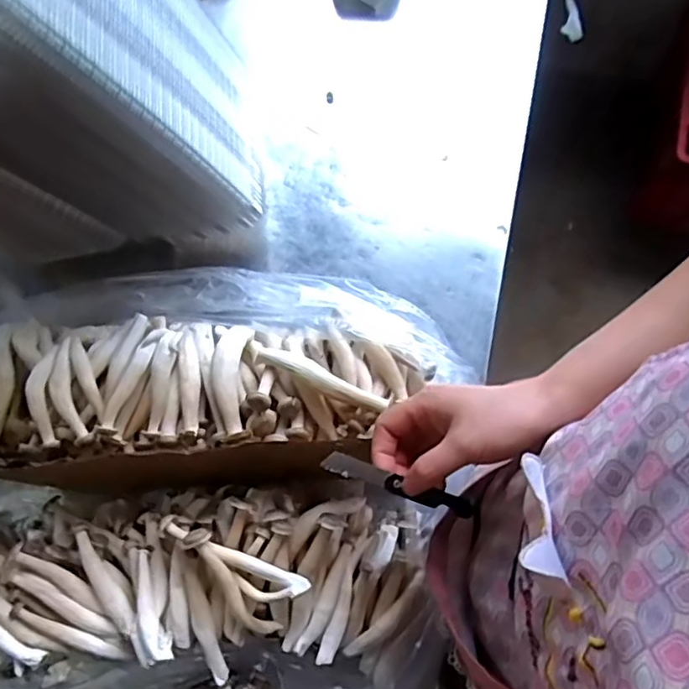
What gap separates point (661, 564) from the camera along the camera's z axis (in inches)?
9.23

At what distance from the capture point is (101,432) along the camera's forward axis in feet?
1.622

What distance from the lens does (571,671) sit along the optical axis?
29.6 centimetres

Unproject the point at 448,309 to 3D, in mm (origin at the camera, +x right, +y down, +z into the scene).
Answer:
(105, -35, 611)

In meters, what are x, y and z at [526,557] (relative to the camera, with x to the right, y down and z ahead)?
(0.086, 0.101, 0.281)

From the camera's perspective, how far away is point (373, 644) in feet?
1.614

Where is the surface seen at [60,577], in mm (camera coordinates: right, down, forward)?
(-228, 188, 486)

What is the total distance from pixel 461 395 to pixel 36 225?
40.4 centimetres

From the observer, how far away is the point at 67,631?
0.475 meters

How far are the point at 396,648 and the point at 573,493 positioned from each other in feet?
0.915

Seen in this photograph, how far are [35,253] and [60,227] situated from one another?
0.182 feet

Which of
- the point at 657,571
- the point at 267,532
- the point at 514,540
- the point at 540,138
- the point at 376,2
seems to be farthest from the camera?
the point at 540,138

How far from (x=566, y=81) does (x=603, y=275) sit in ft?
1.537

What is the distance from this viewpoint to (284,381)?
1.747 ft

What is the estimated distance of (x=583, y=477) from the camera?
0.972 feet

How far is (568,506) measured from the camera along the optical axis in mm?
301

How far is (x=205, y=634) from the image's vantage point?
1.549 ft

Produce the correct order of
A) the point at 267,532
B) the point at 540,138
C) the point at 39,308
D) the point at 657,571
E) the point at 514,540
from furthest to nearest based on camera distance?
the point at 540,138 → the point at 39,308 → the point at 267,532 → the point at 514,540 → the point at 657,571

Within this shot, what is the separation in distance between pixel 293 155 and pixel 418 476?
1.321 feet

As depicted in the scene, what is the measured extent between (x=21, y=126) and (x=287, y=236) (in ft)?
0.882

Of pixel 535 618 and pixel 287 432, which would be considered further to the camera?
pixel 287 432

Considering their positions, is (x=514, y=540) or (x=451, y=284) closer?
(x=514, y=540)

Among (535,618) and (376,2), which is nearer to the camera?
(535,618)
